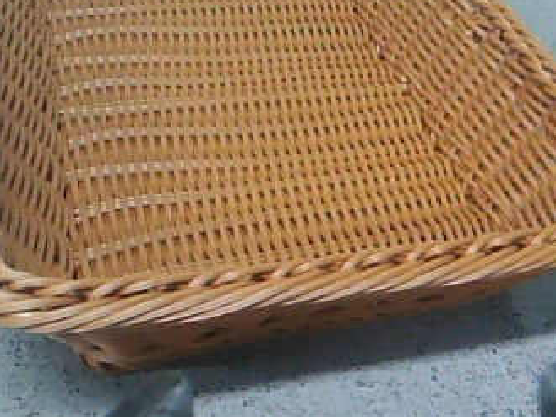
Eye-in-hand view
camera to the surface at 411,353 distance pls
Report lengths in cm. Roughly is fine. Approximately 31 centimeters.
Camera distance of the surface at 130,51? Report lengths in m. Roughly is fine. The surface at 130,51 sits about 0.42 meters away.
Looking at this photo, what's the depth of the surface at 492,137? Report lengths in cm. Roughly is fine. 36 centimeters, roughly.
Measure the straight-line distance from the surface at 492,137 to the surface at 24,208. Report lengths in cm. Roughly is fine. Just about 20 centimeters.
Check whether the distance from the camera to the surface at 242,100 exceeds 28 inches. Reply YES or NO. NO
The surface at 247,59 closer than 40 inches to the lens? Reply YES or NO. YES
